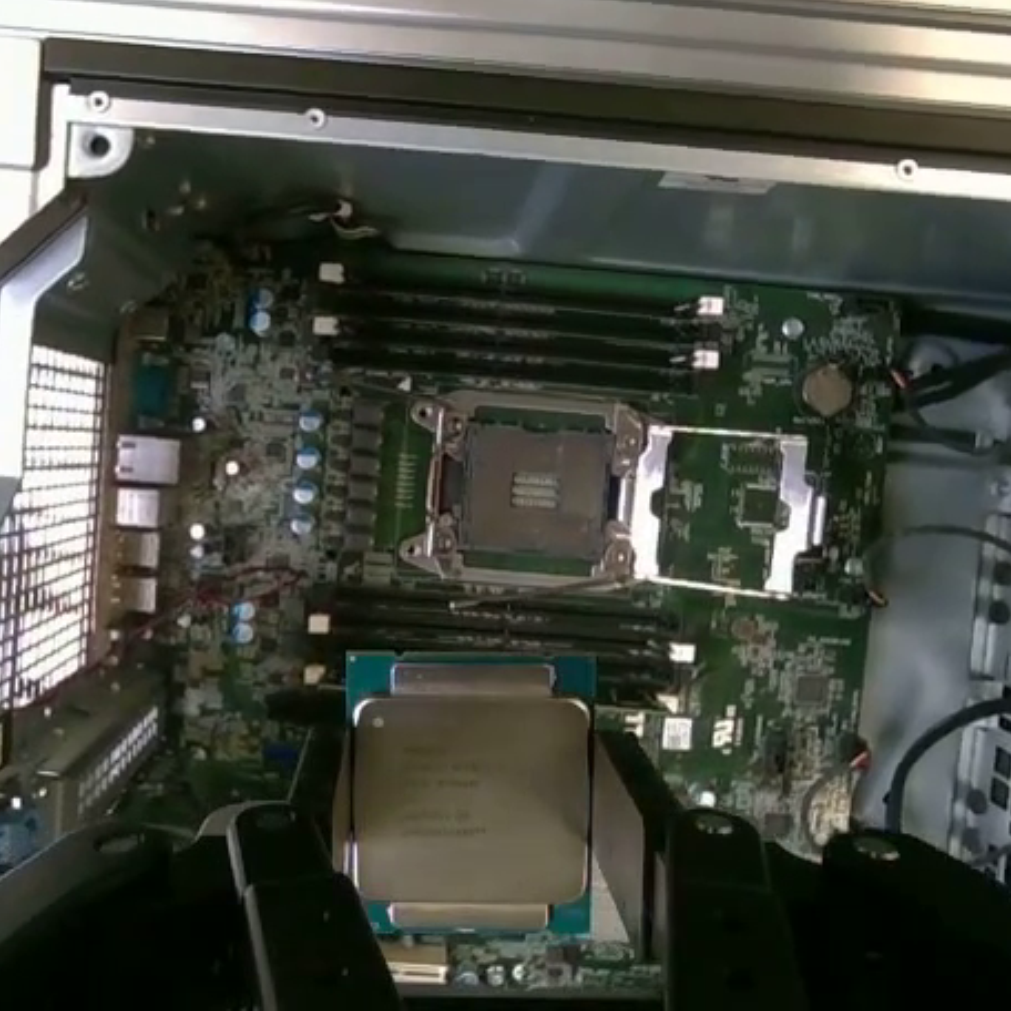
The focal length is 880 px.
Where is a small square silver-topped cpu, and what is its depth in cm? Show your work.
Position in the image: (471, 783)
Edge pixels: (471, 697), (471, 903)
Size in the image = 903 - 697 = 206 px
Actual size: about 3.8 cm
Distance = focal length * actual size / size in the image = 880 * 3.8 / 206 = 16.2 cm
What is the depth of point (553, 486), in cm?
35.1
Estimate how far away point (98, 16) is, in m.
0.37
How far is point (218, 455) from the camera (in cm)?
35.3
